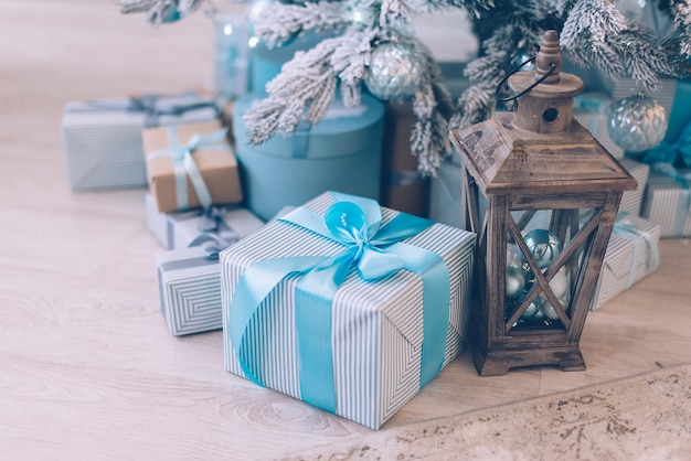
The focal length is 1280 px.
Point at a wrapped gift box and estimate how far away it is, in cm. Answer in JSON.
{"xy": [347, 315], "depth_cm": 131.1}
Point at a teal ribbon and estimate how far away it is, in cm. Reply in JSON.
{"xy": [329, 276], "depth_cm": 133.6}
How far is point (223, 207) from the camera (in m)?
1.688
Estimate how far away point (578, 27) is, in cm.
142.4
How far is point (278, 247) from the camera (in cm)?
140.2
